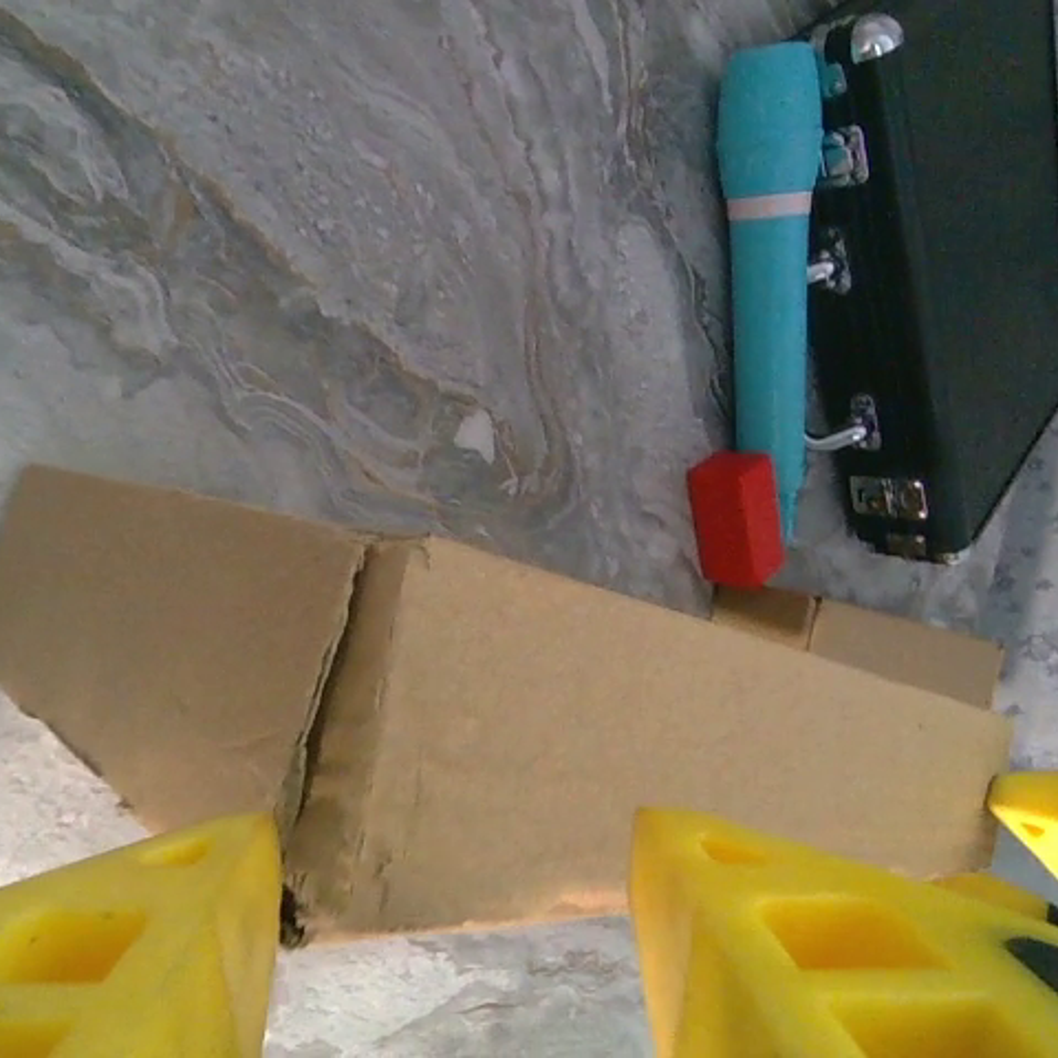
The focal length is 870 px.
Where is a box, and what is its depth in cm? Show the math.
Location: (455, 717)
Opposite edges: (450, 926), (513, 563)
Apparent span = √((513 - 450)² + (926 - 563)²) = 368 px
True span ≈ 5.0 cm
Distance from the camera = focal length × true span / apparent span = 870 × 5.0 / 368 = 11.8 cm
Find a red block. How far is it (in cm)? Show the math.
Location: (732, 483)
Opposite edges: (727, 453), (746, 586)
Apparent span = √((746 - 727)² + (586 - 453)²) = 134 px
True span ≈ 6.6 cm
Distance from the camera = focal length × true span / apparent span = 870 × 6.6 / 134 = 42.9 cm
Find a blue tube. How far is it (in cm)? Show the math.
Location: (768, 120)
Opposite edges: (769, 47), (769, 452)
Apparent span = 452 - 47 = 405 px
True span ≈ 17.8 cm
Distance from the camera = focal length × true span / apparent span = 870 × 17.8 / 405 = 38.2 cm
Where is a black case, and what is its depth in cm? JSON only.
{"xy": [940, 318], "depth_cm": 42.9}
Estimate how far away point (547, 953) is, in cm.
40.0
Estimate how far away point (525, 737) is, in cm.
12.6
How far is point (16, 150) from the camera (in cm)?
22.0
